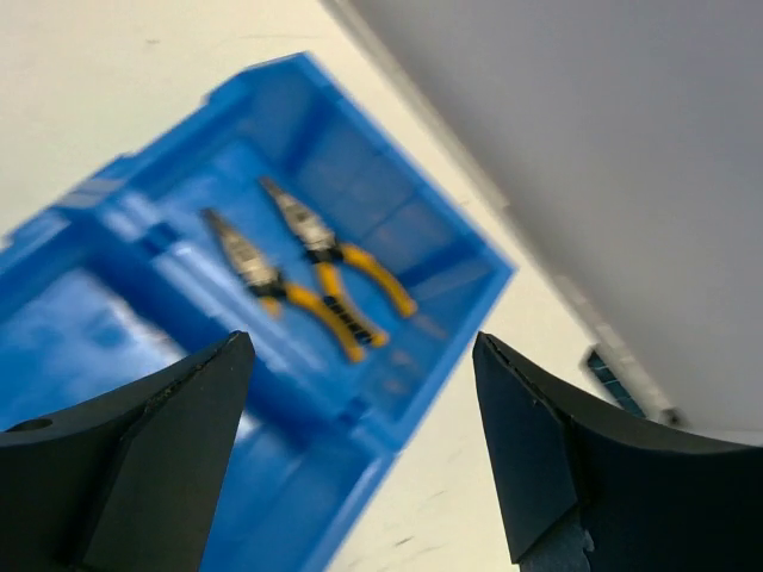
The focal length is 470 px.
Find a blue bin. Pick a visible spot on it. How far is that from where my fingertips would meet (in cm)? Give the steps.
Where the fingertips would meet: pixel (361, 345), depth ≈ 14.9 cm
Blue bin: pixel (117, 283), depth ≈ 30.8 cm
Ahead = object depth − fingertip depth = 30.8 − 14.9 = 15.9 cm
Right of the fingertips ≈ -16.9 cm
Down from the fingertips ≈ -2.3 cm
Straight-line distance = √(ahead² + right² + down²) = √(15.9² + (-16.9)² + (-2.3)²) = 23.3 cm
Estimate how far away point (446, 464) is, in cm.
39.1
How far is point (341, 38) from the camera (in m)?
0.447
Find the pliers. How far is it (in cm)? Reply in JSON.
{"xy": [264, 279], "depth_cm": 34.9}
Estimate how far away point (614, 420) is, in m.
0.082
